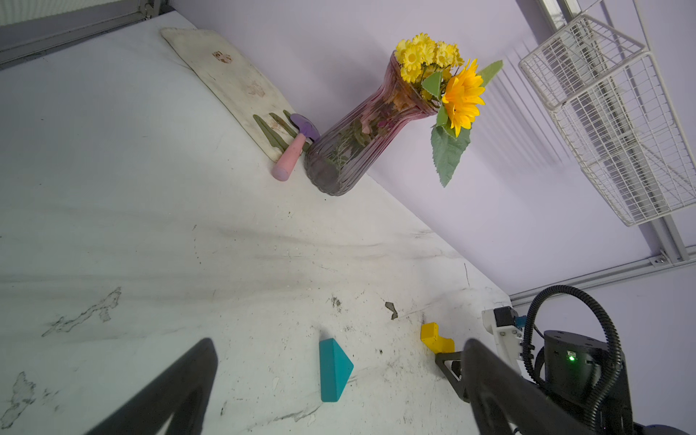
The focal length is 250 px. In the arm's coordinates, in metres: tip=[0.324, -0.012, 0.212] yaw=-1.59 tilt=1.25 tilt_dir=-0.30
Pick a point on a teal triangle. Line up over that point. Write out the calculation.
Teal triangle: pixel (333, 371)
Going straight down, the gripper lands at: (196, 397)
Error right in the picture ~ 0.129 m
Error up in the picture ~ 0.025 m
Picture right, in the arm's axes = (cos(yaw), sin(yaw)) = (cos(-1.59), sin(-1.59)) = (-0.019, -1.000)
Picture up, in the arm's axes = (-sin(yaw), cos(yaw)) = (1.000, -0.019)
Move = error right * picture right + error up * picture up = 0.129 * (-0.019, -1.000) + 0.025 * (1.000, -0.019) = (0.023, -0.129) m
Target = tip + move = (0.324, -0.012) + (0.023, -0.129) = (0.347, -0.141) m
Distance to move = sqrt(0.023**2 + (-0.129)**2) = 0.131 m
Lined up to begin with (within 0.02 m)? 0.131 >= 0.02, so no
